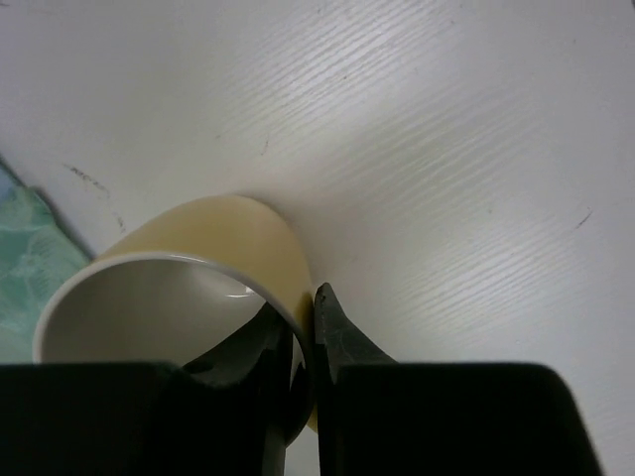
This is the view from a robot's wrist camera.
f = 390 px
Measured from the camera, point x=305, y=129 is 7 inches away.
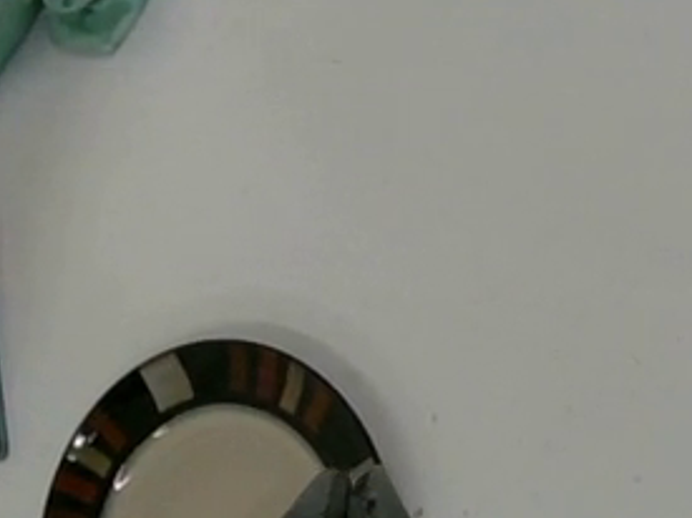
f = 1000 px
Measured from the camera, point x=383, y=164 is 21 inches away.
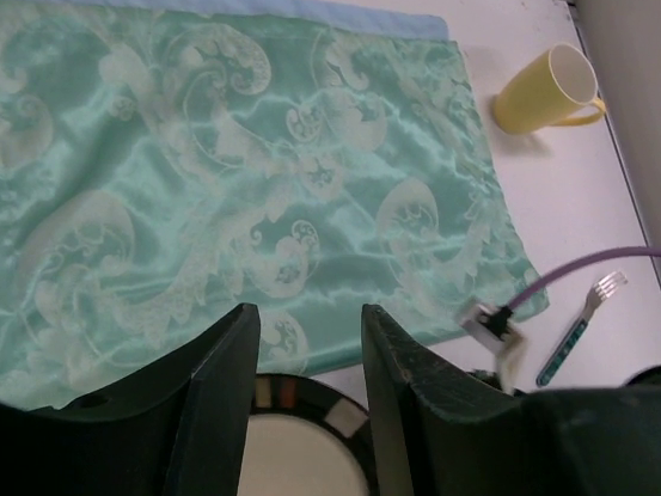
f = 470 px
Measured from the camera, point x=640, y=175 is 30 inches away.
